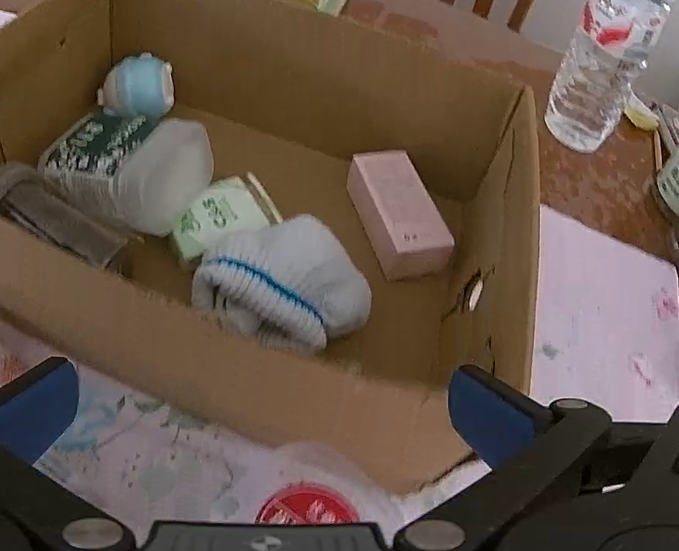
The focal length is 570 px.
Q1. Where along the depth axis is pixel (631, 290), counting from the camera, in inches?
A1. about 15.5 in

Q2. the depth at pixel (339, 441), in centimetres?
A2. about 22.9 cm

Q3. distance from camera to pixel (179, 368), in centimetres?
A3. about 22.2 cm

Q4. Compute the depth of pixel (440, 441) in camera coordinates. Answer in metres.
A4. about 0.207 m

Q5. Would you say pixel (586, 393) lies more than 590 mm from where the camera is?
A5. no

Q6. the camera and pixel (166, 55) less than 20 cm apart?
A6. no

